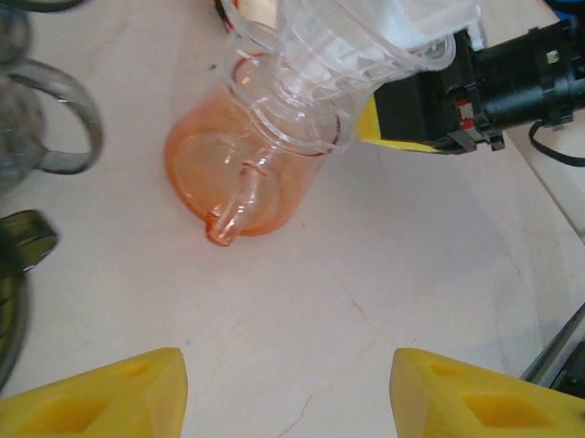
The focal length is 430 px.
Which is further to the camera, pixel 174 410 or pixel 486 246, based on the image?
pixel 486 246

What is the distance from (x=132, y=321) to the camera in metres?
0.233

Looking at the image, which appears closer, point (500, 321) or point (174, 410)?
point (174, 410)

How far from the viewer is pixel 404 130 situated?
300 mm

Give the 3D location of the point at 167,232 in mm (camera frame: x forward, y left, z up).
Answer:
(269, 79, -9)

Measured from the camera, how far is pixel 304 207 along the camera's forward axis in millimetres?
342

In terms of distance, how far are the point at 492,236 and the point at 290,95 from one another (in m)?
0.346

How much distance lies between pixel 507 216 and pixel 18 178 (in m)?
0.497

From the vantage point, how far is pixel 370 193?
39.5 cm

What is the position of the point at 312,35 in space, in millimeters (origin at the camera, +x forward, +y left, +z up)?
(175, -8, 76)

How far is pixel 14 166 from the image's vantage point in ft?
0.689

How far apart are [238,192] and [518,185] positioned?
46.7 cm

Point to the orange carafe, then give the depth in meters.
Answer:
[251,163], 0.238 meters

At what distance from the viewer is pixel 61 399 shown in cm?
7.0

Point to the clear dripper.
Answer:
(336, 39)

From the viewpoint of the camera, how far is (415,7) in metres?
0.171

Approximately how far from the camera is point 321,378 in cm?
27.8

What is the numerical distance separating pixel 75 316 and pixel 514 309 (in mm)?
398

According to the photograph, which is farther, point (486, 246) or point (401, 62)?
point (486, 246)
